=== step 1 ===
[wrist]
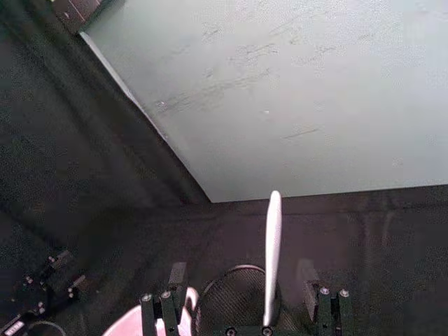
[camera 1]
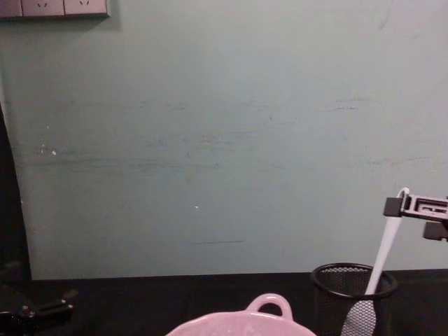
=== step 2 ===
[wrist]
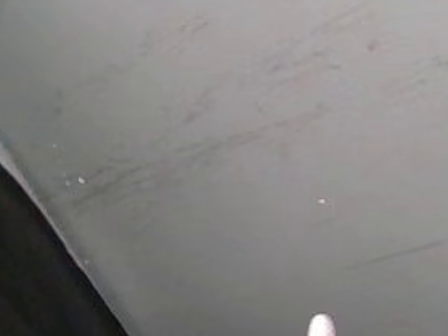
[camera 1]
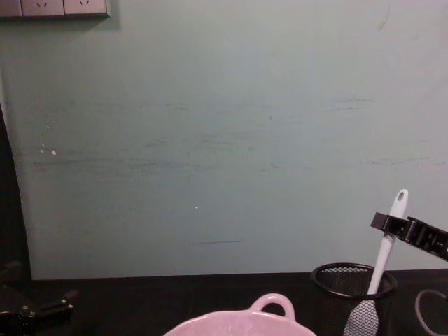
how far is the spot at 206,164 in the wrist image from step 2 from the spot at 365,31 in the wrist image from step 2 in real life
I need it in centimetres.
26.1 centimetres
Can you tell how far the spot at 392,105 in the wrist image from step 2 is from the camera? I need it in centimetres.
64.9 centimetres
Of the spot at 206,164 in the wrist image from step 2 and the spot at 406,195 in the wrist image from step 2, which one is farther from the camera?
The spot at 206,164 in the wrist image from step 2
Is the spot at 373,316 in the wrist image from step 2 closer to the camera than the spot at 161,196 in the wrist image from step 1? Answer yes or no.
Yes
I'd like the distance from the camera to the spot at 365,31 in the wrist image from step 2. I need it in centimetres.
63.1 centimetres
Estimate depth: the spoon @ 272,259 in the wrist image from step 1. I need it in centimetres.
20.7 centimetres
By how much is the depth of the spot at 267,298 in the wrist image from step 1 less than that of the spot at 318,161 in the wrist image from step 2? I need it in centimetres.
48.6 centimetres
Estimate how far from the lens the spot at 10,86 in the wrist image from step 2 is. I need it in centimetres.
87.8 centimetres
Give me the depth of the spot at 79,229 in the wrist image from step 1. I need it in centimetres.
90.5 centimetres
